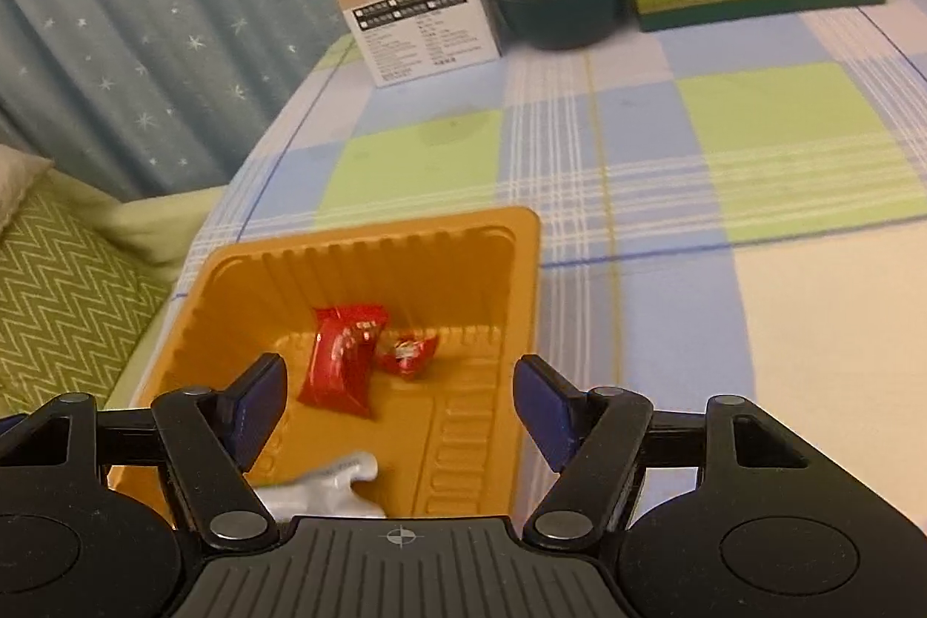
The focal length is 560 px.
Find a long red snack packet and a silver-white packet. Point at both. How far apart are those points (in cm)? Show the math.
Long red snack packet: at (344, 358), depth ≈ 29.9 cm
Silver-white packet: at (328, 487), depth ≈ 24.9 cm
Offset across the image ≈ 5.6 cm
Depth offset = 29.9 - 24.9 = 5.0 cm
Total distance = √(offset across the image² + depth offset²) = √(5.6² + 5.0²) = 7.5 cm
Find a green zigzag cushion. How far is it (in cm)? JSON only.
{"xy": [39, 298], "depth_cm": 86.0}
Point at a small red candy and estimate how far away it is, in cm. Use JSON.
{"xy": [411, 352], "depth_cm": 30.2}
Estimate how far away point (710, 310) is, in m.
0.260
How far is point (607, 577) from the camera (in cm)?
4.8
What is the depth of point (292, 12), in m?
0.790
